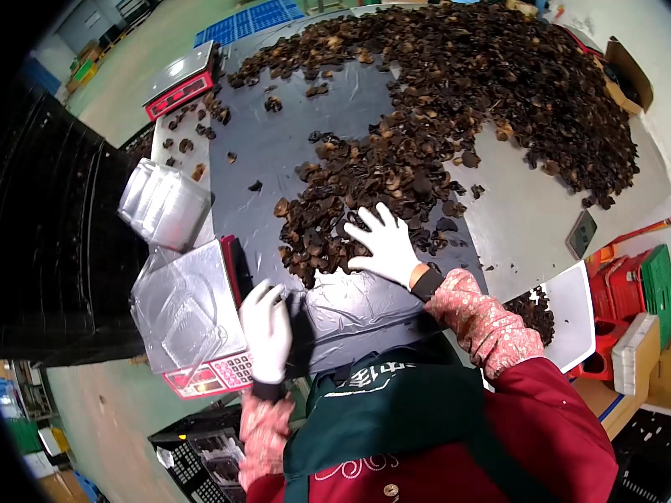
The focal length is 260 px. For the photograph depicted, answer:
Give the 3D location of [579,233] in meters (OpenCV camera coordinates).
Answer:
(1.806, -0.165, 1.258)

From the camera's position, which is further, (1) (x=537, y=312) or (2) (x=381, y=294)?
(1) (x=537, y=312)

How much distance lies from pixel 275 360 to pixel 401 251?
11.39 inches

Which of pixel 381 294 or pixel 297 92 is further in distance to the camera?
pixel 297 92

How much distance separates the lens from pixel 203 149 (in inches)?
25.36

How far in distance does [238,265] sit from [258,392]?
27.2cm

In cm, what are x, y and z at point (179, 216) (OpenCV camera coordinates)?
(-35.7, -8.2, 50.1)

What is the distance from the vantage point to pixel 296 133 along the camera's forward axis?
0.606 meters

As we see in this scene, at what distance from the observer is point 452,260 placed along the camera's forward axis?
50.5cm

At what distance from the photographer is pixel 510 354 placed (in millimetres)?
271

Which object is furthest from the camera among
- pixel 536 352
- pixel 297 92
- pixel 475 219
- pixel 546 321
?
pixel 546 321

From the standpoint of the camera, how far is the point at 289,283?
539 millimetres

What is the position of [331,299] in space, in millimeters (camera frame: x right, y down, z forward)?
(-9, 97, 519)

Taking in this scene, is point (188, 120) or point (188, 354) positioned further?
point (188, 120)

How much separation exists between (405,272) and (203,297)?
0.384 m

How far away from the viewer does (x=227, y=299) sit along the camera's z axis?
0.442 meters

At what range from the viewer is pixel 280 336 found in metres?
0.370

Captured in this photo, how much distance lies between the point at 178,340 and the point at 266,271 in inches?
9.83

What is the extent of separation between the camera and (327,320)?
0.517 m

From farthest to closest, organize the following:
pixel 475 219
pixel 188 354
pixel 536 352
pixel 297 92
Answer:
pixel 297 92 → pixel 475 219 → pixel 188 354 → pixel 536 352

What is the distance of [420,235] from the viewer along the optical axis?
19.80 inches

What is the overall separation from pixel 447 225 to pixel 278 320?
0.384 meters

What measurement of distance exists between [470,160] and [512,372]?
492 millimetres
